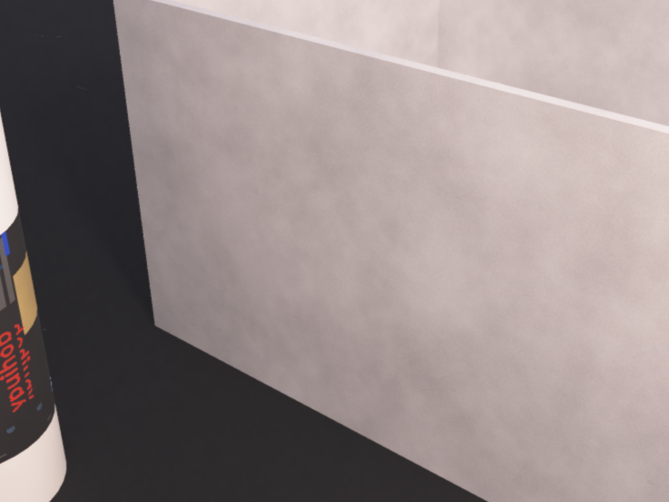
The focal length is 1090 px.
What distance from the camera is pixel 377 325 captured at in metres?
0.560

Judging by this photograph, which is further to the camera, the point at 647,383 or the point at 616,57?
the point at 616,57

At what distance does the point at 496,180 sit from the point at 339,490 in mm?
193

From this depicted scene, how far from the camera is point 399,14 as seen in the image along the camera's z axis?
0.792 meters

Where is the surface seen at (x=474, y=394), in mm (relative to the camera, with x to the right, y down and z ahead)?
(68, 70, 532)

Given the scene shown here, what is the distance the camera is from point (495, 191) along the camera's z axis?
0.473 m

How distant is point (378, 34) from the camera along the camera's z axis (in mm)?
780

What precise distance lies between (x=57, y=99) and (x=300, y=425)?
574 mm

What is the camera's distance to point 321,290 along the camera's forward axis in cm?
57.9

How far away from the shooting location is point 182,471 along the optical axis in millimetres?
582

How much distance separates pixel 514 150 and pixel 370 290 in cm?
12.7

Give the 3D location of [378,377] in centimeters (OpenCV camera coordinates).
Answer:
(2.3, 6.6, 57.6)

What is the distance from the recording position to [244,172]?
1.916 feet

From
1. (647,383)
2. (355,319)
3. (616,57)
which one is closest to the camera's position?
(647,383)

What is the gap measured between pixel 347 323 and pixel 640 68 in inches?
11.79

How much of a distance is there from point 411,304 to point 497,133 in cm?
11.2

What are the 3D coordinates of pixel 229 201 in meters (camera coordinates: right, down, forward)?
(-0.058, -0.027, 0.603)

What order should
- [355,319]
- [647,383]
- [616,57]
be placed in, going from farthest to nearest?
[616,57] > [355,319] > [647,383]

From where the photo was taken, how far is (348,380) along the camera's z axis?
0.594 metres

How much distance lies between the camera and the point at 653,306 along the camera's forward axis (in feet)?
1.450

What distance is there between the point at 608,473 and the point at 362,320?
146 mm

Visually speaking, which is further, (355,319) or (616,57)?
(616,57)
